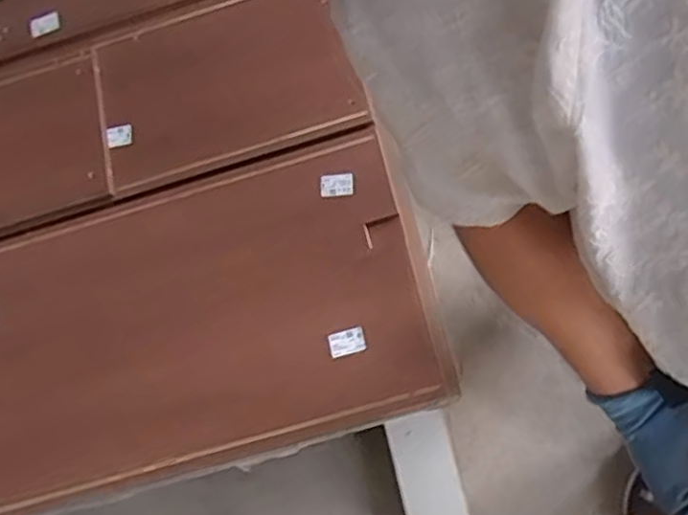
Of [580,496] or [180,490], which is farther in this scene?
[180,490]

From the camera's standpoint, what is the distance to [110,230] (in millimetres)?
1378

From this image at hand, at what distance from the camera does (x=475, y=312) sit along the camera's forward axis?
1.391 m

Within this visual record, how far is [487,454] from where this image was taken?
133.6cm

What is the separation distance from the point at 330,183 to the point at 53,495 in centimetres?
76.1

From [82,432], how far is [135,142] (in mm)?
582

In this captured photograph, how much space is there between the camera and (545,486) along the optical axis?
4.204 ft

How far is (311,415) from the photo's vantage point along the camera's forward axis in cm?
121.2

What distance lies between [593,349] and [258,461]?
41.54 inches

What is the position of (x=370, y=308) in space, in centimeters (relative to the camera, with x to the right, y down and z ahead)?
(5.0, 9.3, 123.8)

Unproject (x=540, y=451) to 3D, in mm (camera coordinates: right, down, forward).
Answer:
(386, 379, 1309)

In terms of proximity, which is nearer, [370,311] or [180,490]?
[370,311]

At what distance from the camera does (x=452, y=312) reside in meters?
1.395

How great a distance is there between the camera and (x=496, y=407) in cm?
135.8

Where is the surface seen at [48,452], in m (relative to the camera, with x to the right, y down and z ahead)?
(-0.541, 0.358, 1.340)

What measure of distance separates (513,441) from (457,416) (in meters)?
0.119

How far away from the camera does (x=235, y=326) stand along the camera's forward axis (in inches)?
50.74

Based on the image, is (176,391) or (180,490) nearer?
(176,391)

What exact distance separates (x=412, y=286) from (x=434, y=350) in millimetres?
124

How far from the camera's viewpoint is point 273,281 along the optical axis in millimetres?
1294

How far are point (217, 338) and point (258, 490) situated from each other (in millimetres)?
334
